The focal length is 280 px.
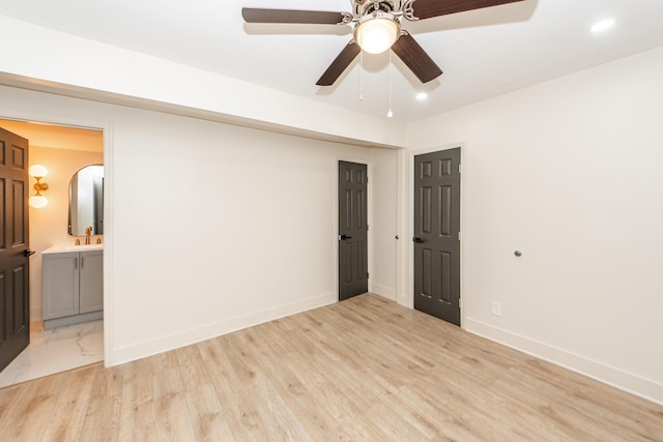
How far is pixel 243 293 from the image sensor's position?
10.8 ft

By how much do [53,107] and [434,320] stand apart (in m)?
4.35

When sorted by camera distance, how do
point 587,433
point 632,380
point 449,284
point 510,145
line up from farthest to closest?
point 449,284 → point 510,145 → point 632,380 → point 587,433

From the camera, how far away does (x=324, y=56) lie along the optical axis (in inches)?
84.8

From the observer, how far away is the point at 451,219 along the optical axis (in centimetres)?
334

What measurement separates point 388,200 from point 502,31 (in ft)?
8.38

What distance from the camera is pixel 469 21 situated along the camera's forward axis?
1766mm

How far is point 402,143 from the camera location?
384cm

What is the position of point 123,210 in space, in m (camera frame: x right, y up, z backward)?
(-1.92, 0.10, -2.55)

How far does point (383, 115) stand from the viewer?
351 centimetres

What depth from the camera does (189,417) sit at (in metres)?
1.92

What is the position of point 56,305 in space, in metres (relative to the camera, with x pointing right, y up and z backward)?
(-3.29, -1.02, -3.30)

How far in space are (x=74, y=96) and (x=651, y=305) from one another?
4876 millimetres

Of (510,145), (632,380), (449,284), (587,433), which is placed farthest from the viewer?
(449,284)

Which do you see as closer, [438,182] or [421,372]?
[421,372]

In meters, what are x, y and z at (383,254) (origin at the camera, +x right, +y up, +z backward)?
(0.82, -0.52, -4.31)

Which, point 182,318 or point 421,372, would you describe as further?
point 182,318

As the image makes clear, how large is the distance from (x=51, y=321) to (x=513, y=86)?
18.8 ft

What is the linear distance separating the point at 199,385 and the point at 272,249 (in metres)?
1.62

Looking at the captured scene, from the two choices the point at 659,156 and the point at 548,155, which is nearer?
the point at 659,156

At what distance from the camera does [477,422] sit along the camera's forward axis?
6.12 feet

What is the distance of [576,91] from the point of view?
241cm

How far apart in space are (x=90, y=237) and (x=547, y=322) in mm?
5607
